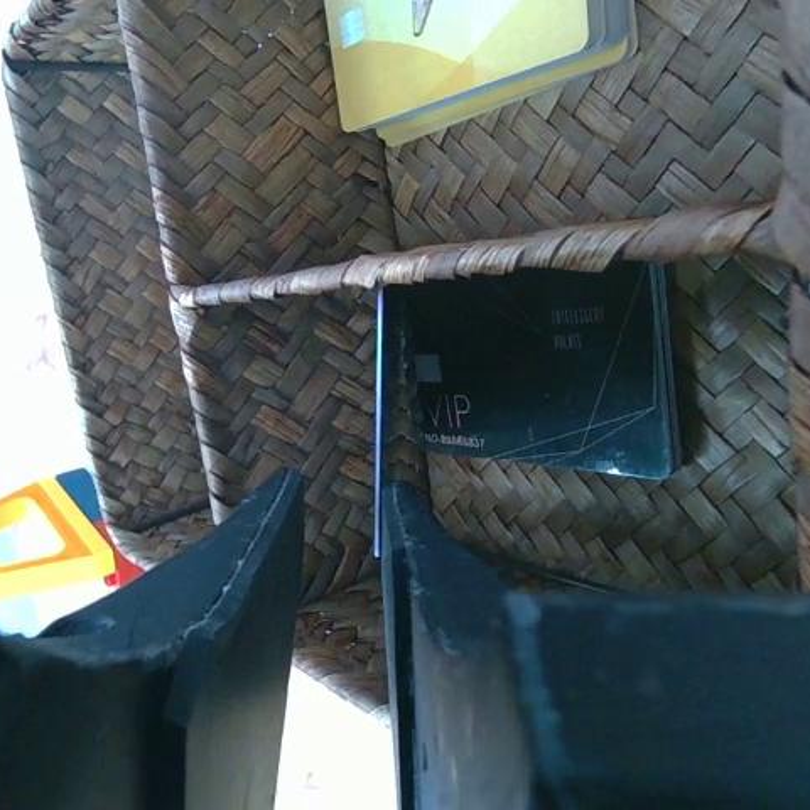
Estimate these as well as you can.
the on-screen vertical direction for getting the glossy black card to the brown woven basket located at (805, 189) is up
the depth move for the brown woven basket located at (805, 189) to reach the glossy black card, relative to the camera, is farther
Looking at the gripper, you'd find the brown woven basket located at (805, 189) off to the right in this shot.
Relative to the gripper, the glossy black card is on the right.
